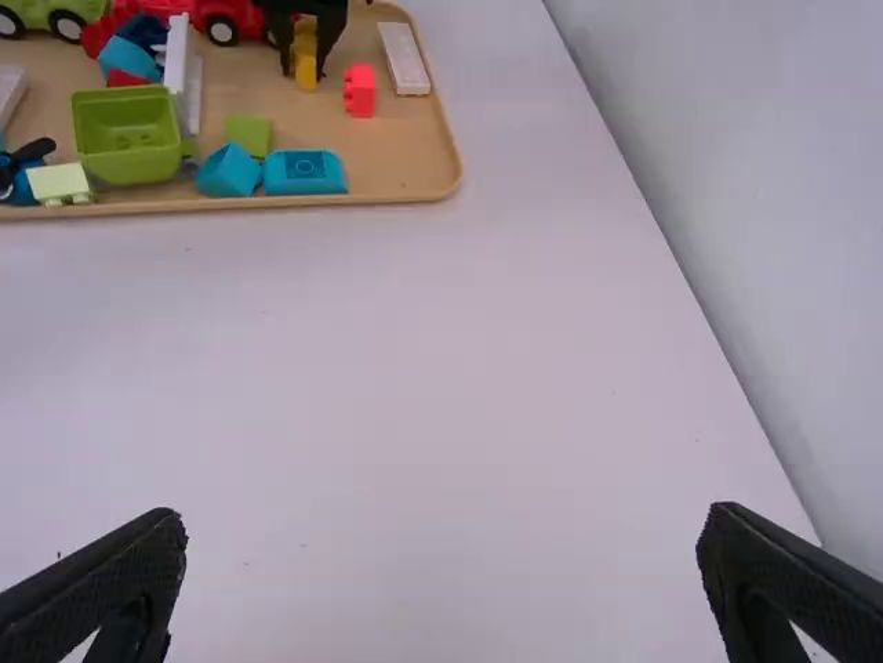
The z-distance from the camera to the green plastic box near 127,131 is 0.397 m.
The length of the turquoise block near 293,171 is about 0.059 m.
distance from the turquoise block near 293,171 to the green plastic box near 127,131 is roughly 0.123 m
